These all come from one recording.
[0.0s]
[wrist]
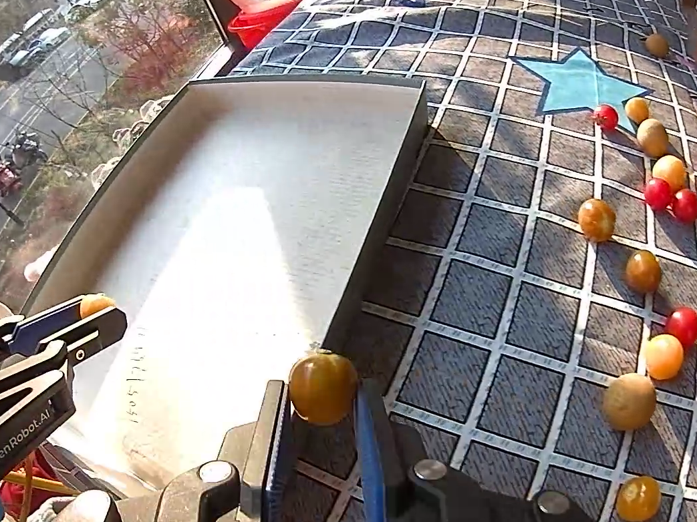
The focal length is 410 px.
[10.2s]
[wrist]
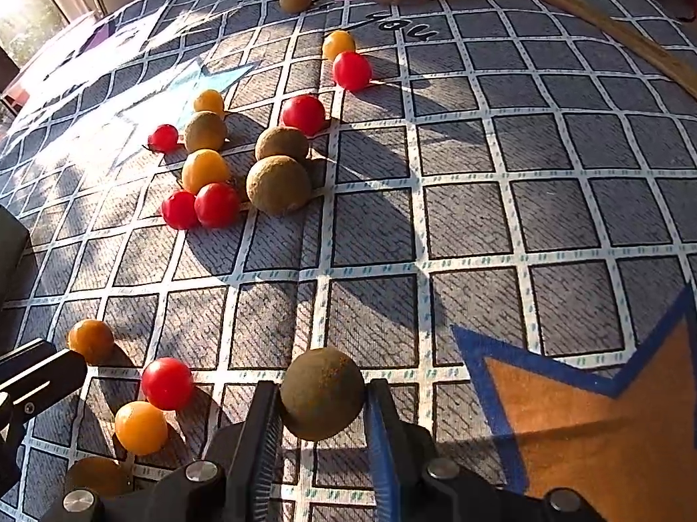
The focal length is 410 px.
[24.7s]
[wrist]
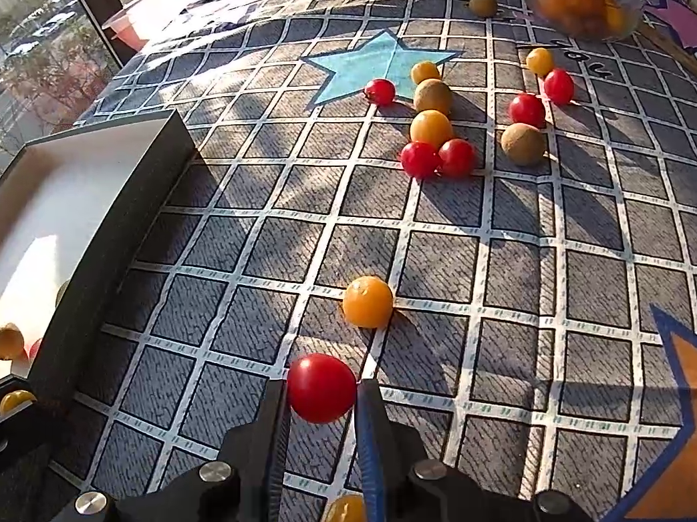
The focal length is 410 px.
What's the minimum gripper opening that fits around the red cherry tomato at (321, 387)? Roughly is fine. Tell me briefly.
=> The true width of the red cherry tomato at (321, 387) is 2 cm.
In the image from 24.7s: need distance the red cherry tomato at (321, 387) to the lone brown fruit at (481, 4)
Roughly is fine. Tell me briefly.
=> The red cherry tomato at (321, 387) and the lone brown fruit at (481, 4) are 37 cm apart.
